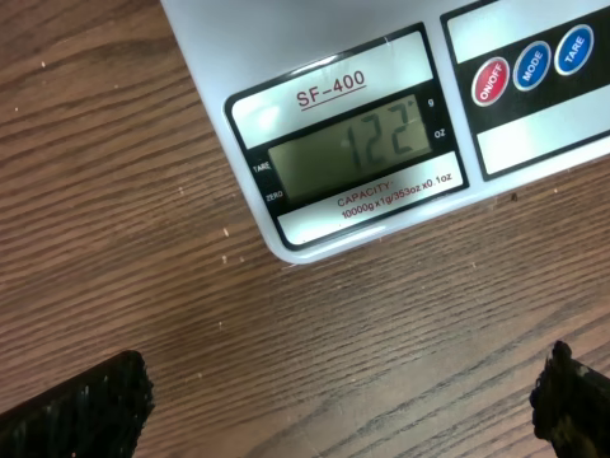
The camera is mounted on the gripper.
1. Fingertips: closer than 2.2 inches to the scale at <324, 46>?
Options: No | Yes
No
